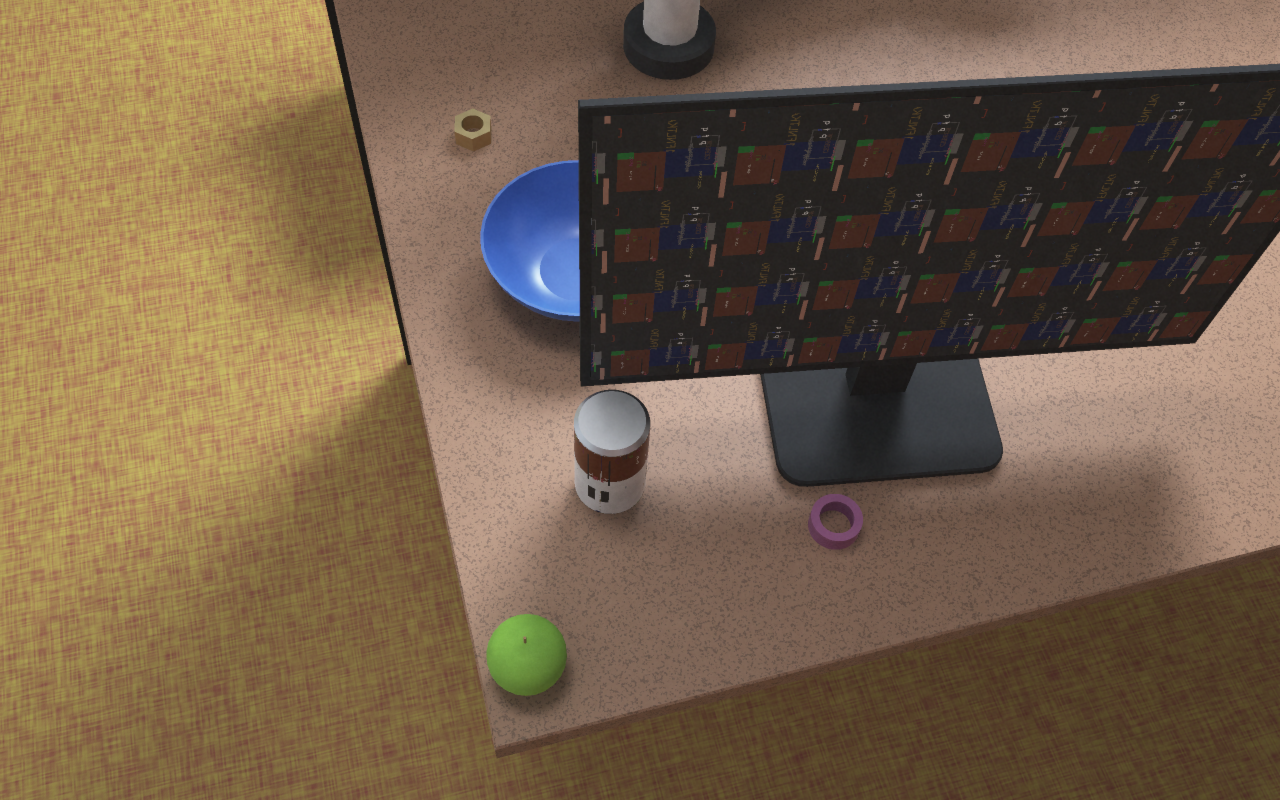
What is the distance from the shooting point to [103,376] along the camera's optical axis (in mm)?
2207

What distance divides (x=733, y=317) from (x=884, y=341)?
0.502ft

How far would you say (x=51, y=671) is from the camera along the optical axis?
6.372 ft

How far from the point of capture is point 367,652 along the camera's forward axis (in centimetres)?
197.5

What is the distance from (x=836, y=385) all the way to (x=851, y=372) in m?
0.024

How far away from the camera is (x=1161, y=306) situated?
1.144 metres

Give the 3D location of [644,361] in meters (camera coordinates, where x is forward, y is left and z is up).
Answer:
(1.133, -0.004, 0.034)

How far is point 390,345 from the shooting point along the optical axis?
226.0 centimetres

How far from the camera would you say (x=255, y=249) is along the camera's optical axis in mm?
2355

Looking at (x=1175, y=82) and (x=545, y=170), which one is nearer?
(x=1175, y=82)

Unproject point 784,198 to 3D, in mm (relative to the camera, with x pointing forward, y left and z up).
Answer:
(954, -108, 151)

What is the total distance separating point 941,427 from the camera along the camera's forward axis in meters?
1.232

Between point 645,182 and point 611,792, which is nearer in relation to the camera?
point 645,182

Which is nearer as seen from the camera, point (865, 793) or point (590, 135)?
point (590, 135)

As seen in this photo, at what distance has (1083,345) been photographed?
1.189 m

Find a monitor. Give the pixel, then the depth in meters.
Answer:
(914, 243), 1.021 meters

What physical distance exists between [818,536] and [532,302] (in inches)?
14.44

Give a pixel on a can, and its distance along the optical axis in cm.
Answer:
[611,450], 108.0 cm

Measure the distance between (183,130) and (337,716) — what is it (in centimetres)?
123.3
